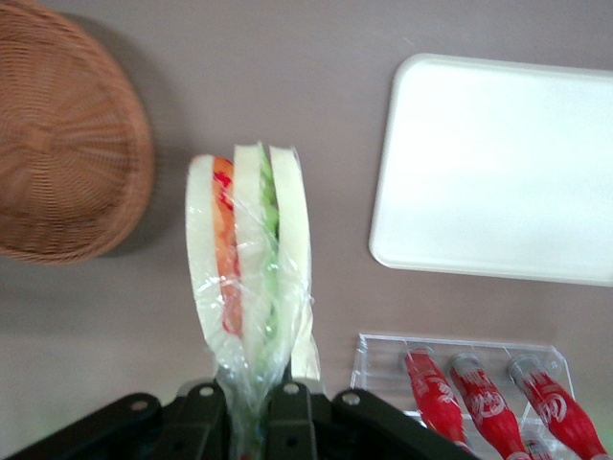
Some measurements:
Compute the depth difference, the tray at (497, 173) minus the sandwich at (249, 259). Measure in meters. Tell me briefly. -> Estimated 0.343m.
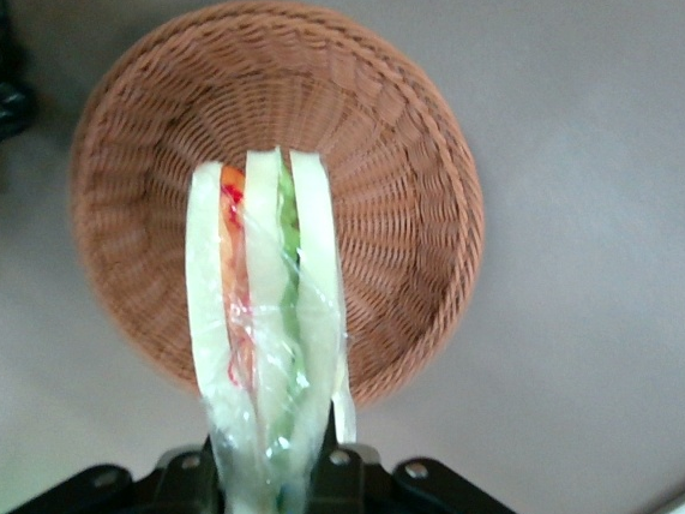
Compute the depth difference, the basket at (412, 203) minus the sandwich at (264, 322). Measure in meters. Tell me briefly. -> Estimated 0.213m.
